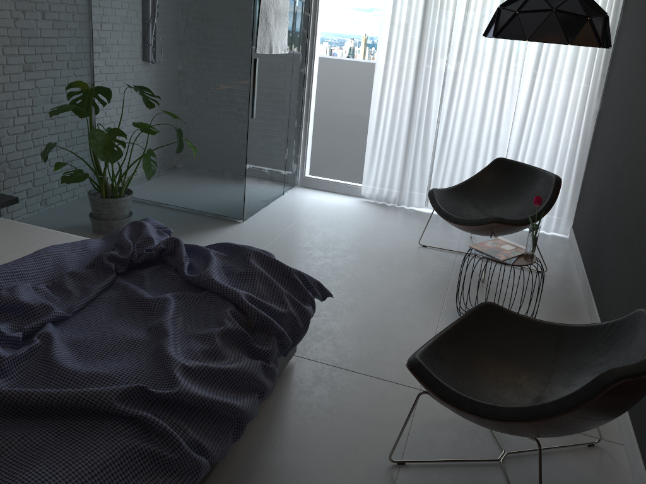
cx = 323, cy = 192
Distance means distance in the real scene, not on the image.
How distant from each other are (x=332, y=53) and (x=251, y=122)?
1325 millimetres

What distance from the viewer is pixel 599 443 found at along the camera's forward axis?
2314mm

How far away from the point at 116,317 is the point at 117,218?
211cm

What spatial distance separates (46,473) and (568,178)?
432cm

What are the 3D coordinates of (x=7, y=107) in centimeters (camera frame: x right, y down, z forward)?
(-215, -58, 379)

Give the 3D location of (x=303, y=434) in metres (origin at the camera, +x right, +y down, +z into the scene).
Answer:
(-0.08, 0.96, 2.22)

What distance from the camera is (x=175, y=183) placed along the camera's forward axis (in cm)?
452

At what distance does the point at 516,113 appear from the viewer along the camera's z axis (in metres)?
4.62

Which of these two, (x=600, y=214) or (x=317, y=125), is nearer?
(x=600, y=214)

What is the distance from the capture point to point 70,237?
9.11 feet

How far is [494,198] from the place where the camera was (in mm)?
4241

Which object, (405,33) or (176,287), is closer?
(176,287)

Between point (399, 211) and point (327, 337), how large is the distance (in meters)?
2.28

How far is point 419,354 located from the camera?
2081 millimetres

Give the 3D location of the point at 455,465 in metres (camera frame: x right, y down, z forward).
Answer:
(0.51, 1.04, 2.13)

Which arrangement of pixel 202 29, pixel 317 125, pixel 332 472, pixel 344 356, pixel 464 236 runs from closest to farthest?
pixel 332 472 < pixel 344 356 < pixel 202 29 < pixel 464 236 < pixel 317 125

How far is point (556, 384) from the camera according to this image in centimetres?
212

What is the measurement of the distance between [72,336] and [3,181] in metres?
2.52

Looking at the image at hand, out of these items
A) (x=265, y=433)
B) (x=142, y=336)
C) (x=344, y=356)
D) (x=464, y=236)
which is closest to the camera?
(x=142, y=336)

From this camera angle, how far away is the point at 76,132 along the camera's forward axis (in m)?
4.46

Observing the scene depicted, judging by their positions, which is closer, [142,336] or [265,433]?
[142,336]

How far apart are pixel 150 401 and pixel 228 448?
0.30 m

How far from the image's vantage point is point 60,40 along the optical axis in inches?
163
